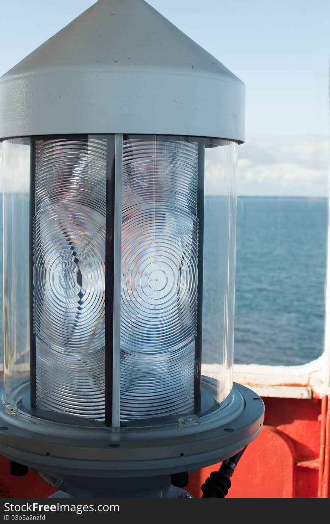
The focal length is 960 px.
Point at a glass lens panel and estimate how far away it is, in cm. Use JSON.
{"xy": [69, 275], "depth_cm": 131.2}
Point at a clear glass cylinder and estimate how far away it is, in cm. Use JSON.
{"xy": [218, 263], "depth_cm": 140.7}
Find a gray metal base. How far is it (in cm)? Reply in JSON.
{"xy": [131, 490], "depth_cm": 130.0}
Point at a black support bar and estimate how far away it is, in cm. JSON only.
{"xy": [108, 281], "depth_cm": 126.9}
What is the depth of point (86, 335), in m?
1.31
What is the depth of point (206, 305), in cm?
138.8
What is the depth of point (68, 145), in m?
1.29
